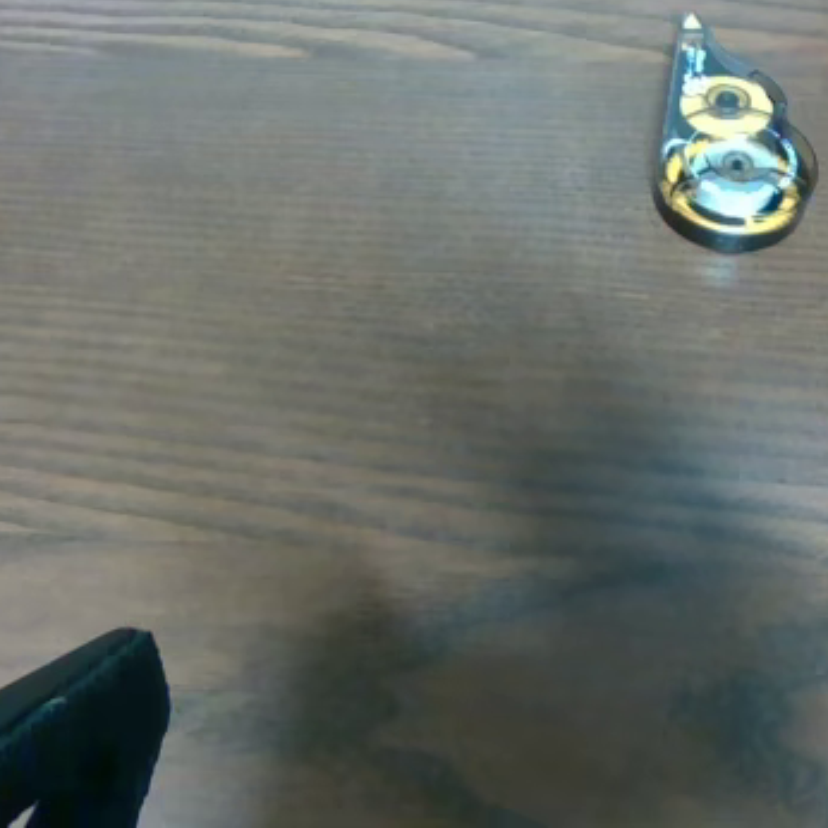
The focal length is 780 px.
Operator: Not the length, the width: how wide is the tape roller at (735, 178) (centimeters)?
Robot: 4.5
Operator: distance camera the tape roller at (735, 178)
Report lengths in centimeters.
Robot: 22.7
